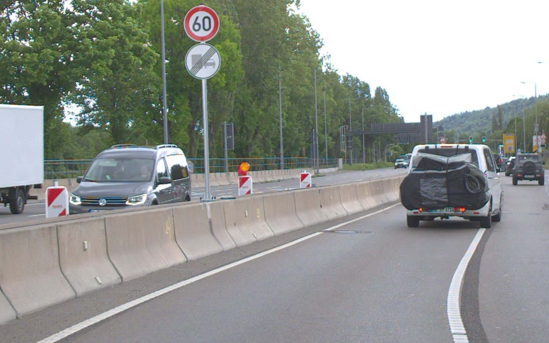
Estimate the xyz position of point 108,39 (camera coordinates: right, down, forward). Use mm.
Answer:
(-7691, -6091, 66098)

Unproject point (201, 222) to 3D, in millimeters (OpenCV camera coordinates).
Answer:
(-1105, 764, 21546)

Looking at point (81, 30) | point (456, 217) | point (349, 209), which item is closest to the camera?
point (456, 217)

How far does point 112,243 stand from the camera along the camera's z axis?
16.8m

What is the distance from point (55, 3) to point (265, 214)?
38.1 m

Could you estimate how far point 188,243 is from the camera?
67.5ft

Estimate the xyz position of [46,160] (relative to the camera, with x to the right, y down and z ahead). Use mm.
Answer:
(-6563, -328, 41022)

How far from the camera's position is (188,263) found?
65.3ft

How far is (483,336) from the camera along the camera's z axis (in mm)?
12697

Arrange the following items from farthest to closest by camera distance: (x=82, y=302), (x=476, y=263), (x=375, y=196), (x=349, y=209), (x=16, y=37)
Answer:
(x=16, y=37) > (x=375, y=196) > (x=349, y=209) > (x=476, y=263) > (x=82, y=302)

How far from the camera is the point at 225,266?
1976cm

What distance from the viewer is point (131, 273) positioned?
1720 centimetres

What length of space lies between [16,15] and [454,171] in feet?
123

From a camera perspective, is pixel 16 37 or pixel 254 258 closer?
pixel 254 258

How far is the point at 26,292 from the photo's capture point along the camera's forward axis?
1346cm

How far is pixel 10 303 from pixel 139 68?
53.4 metres

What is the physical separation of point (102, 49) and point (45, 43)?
2513 mm

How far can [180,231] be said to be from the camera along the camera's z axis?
20.3 m

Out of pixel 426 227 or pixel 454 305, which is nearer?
pixel 454 305

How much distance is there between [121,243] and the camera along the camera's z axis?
56.5 ft

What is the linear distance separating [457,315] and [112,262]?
177 inches

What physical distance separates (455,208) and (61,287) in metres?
16.3

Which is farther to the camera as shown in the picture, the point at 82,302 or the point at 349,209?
the point at 349,209
